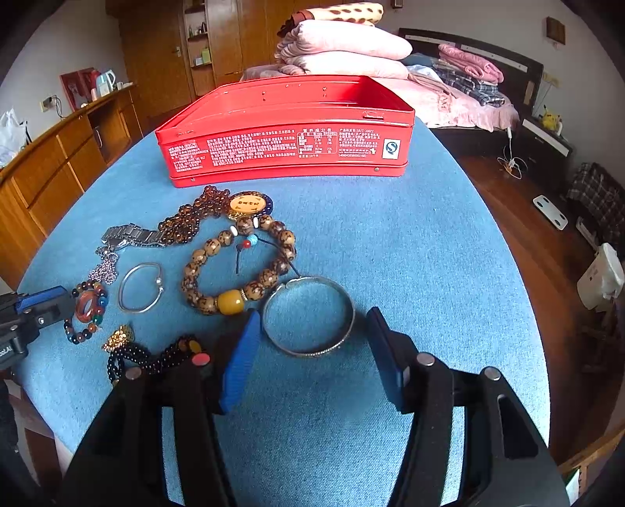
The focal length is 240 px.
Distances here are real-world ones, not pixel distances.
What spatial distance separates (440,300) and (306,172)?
158mm

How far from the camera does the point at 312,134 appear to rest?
0.604 ft

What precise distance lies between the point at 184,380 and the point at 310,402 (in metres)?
0.061

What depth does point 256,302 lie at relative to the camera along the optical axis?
0.436 ft

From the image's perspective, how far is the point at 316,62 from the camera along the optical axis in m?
0.846

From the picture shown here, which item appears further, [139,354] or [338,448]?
[139,354]

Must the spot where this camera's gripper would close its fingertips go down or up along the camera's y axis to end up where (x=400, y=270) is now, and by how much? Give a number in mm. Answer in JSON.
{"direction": "up", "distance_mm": 27}

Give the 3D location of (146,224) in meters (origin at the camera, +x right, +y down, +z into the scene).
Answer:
(-0.158, -0.030, 0.186)

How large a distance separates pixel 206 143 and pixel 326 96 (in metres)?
0.256

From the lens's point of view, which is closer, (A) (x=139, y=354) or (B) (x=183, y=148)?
(A) (x=139, y=354)

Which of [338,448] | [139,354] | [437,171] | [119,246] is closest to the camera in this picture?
[338,448]

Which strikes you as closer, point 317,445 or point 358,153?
point 317,445

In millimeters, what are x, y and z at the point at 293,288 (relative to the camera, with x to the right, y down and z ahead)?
(-12, 19, 139)

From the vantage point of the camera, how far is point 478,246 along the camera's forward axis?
0.512ft

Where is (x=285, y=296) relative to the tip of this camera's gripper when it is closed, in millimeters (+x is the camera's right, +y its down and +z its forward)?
(-17, -13, 7)

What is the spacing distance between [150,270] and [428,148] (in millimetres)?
335

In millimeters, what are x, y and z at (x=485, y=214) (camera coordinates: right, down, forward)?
(163, -39, 183)

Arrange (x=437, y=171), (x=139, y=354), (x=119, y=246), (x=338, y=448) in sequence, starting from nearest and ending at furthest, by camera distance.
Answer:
1. (x=338, y=448)
2. (x=139, y=354)
3. (x=119, y=246)
4. (x=437, y=171)

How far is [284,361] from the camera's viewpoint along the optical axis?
0.366 feet

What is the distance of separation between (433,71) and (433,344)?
173.2 cm

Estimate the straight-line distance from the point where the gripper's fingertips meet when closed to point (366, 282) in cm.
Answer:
3.8

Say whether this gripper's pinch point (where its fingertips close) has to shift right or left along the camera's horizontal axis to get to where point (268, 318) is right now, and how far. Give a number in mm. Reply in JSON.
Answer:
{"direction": "left", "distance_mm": 25}

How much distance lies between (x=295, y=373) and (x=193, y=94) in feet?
13.186

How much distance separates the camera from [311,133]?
184 millimetres

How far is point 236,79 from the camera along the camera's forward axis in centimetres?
248.1

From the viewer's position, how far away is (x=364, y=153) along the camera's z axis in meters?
0.198

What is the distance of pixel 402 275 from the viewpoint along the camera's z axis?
0.142 m
